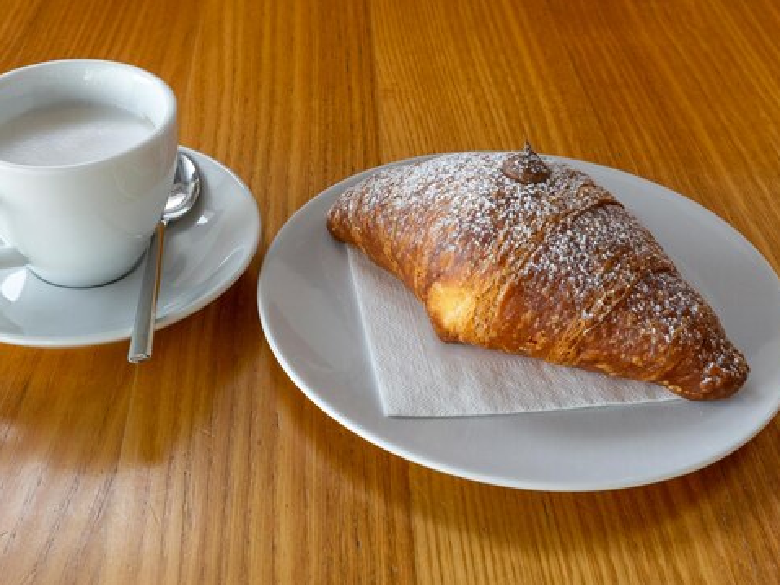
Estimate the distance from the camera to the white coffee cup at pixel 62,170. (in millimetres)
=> 510 mm.
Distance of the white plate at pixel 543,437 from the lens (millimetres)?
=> 495 mm.
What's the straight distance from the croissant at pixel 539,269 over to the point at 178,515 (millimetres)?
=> 157 mm.
